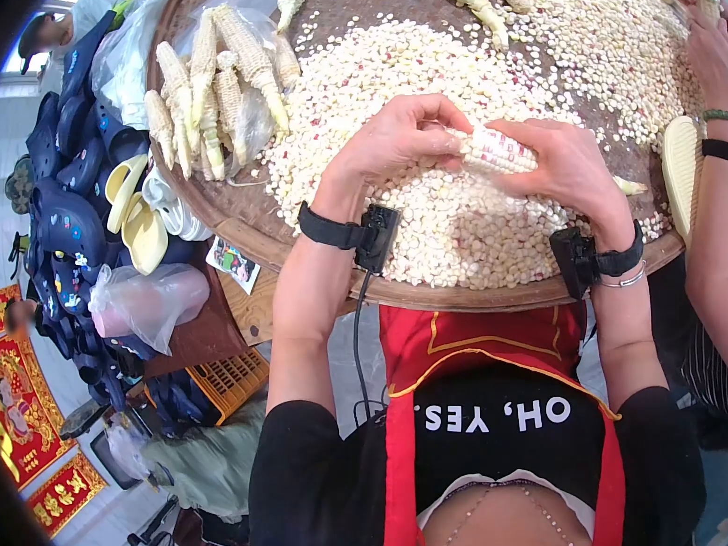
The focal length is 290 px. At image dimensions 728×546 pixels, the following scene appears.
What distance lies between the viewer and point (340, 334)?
45.58 inches

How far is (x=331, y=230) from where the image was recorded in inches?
10.15

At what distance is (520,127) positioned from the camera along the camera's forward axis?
0.199 m

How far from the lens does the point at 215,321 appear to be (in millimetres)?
507

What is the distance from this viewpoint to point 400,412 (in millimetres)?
220

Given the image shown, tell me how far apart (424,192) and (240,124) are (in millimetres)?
258

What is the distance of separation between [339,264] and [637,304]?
0.310 meters

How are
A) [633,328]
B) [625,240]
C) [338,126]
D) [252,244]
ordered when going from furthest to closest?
[252,244]
[338,126]
[633,328]
[625,240]

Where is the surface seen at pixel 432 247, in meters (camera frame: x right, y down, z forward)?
(0.075, -0.028, 0.311)

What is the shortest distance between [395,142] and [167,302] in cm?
40.1

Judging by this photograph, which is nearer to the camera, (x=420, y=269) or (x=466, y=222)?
(x=466, y=222)

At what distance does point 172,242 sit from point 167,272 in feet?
0.265

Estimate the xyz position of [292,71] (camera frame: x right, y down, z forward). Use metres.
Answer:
(-0.110, -0.282, 0.325)

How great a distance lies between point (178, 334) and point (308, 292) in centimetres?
50.4

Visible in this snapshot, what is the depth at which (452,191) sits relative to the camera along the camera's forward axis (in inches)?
11.30

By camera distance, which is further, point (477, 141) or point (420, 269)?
point (420, 269)

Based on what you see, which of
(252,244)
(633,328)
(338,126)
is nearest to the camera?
(633,328)

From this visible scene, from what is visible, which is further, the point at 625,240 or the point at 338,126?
the point at 338,126

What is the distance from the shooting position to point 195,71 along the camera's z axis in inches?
9.93

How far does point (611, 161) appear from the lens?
0.735 ft

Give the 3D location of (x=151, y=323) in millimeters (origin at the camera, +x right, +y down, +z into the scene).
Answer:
(-319, 76, 336)

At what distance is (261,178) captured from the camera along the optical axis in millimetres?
388

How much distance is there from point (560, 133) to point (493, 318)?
27.9 centimetres
